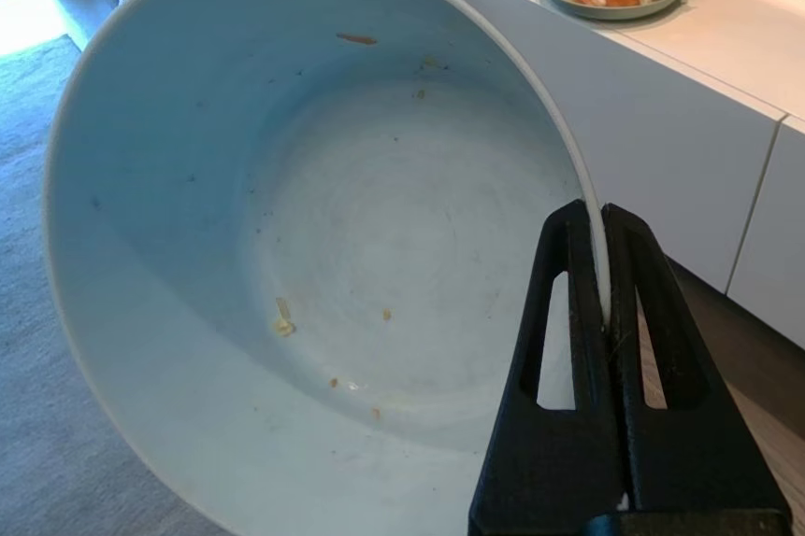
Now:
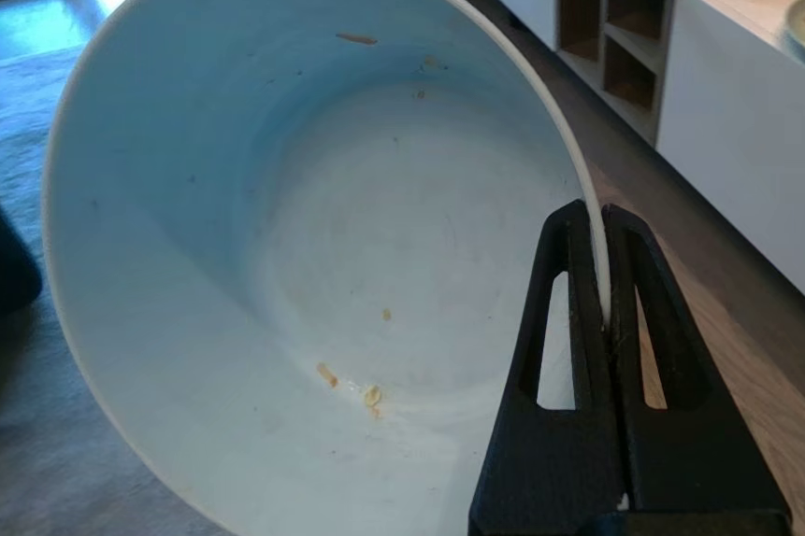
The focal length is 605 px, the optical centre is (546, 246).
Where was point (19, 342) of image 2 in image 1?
out of view
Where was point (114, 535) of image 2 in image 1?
out of view
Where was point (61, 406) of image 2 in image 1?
out of view
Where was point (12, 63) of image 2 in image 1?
out of view
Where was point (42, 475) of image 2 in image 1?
out of view
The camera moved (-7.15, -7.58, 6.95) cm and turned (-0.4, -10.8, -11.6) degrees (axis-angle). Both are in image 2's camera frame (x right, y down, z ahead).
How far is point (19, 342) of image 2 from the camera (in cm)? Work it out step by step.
Same point in image 1: out of view, so can't triangulate
Estimated depth ≈ 95.4 cm
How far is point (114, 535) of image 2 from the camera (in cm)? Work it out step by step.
Same point in image 1: out of view, so can't triangulate
Estimated depth ≈ 75.4 cm
